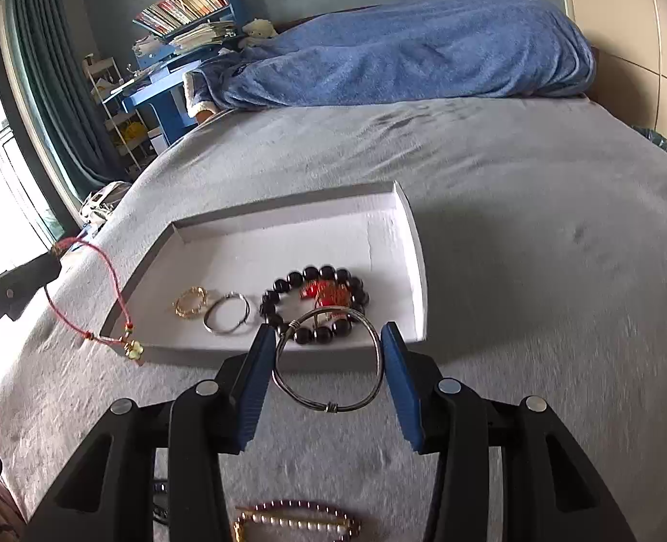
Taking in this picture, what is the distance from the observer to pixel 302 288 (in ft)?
0.833

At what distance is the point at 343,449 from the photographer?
0.158 metres

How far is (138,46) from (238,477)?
83.40 inches

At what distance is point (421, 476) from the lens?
135 millimetres

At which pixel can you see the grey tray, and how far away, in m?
[419, 281], 0.204 m

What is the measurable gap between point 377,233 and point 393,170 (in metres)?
0.152

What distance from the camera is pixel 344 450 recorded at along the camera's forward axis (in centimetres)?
15.7

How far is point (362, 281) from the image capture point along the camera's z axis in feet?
0.826

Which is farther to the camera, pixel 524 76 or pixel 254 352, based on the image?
pixel 524 76

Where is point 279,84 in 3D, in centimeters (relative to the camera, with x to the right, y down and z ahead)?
(-17.0, -60.0, 80.8)

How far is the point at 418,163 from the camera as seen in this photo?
0.397 meters

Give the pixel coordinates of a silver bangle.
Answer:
(329,363)

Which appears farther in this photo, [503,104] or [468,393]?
[503,104]

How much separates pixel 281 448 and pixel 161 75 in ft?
5.491

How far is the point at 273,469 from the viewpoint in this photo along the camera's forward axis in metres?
0.153

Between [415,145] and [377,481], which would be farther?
[415,145]

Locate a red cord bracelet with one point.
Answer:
(88, 300)

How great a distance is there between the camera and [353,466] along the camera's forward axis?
0.148 metres

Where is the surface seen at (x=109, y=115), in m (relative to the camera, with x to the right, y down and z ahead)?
(-1.557, -1.071, 1.410)

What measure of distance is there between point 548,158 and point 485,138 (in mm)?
119
